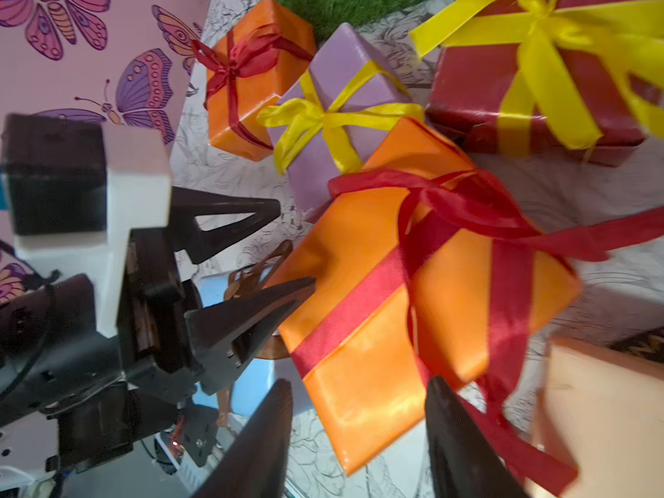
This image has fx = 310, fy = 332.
Considering the orange red-ribboned box located at 345,332 and the bow located at 625,32, the object closer to the gripper's fingertips is the orange red-ribboned box.
In the photo, the red ribbon located at 254,55 appears, relative to the bow located at 625,32, more to the left.
The red ribbon located at 254,55 is the target; the vertical direction the orange red-ribboned box located at 345,332 needs to travel in the image is up.
Compared with the bow located at 625,32, the red ribbon located at 254,55 is, in distance from the camera, farther.
